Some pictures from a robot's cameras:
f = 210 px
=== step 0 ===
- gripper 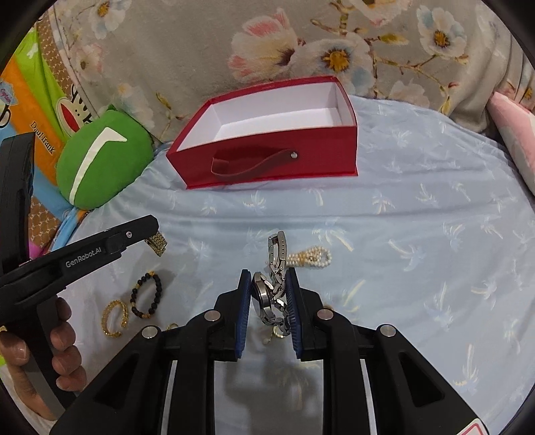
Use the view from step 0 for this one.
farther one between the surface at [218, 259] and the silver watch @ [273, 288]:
the surface at [218, 259]
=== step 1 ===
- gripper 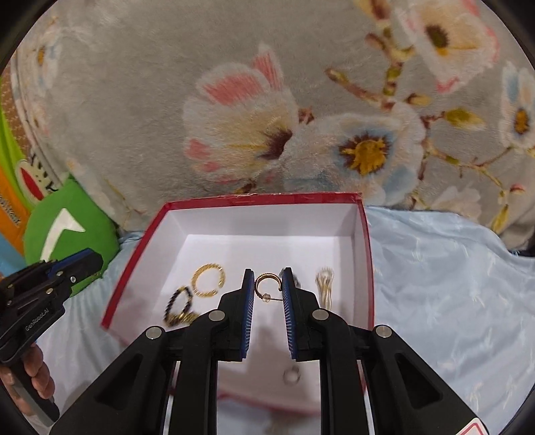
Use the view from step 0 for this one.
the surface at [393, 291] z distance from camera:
17.5 cm
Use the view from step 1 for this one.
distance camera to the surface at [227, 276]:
31.4 cm
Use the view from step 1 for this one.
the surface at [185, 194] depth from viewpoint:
36.5 cm
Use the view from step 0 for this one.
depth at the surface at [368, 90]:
41.5 cm
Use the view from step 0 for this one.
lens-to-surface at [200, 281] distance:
23.3 cm
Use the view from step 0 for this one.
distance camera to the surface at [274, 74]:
41.1 cm
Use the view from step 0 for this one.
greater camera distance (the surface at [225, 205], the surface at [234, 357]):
the surface at [225, 205]
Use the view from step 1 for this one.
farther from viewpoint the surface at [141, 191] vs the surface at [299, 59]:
the surface at [141, 191]
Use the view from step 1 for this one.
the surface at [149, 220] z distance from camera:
42.4 cm
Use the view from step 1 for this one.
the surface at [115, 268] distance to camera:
38.4 cm
